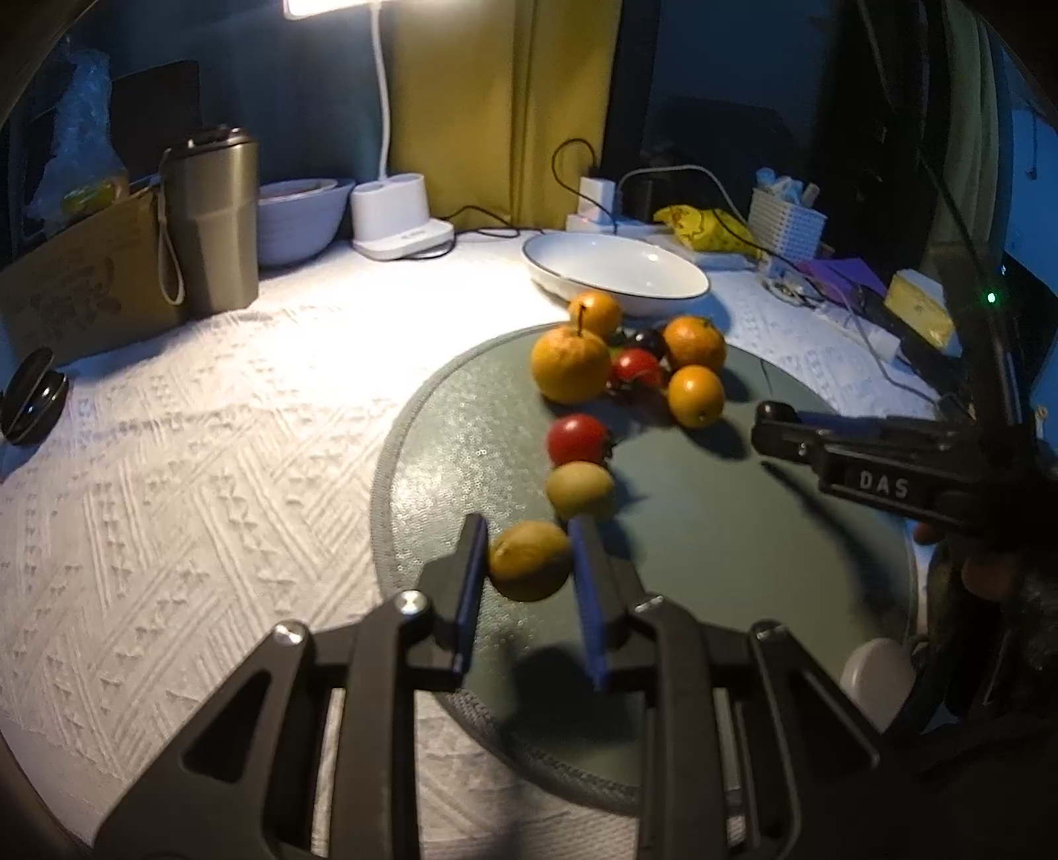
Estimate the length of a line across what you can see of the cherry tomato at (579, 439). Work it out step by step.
Actual size ≈ 2.8 cm
Opposite edges: (546, 441), (610, 438)
Apparent size = √((610 - 546)² + (441 - 438)²) = 64 px
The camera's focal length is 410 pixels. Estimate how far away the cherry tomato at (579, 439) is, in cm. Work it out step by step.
Distance = focal length × actual size / apparent size = 410 × 2.8 / 64 = 17.9 cm
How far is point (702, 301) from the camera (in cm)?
36.7
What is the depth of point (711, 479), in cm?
18.7
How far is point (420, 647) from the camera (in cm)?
6.8
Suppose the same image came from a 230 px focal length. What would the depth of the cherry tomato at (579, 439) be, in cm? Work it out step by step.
Distance = focal length × actual size / apparent size = 230 × 2.8 / 64 = 10.1 cm
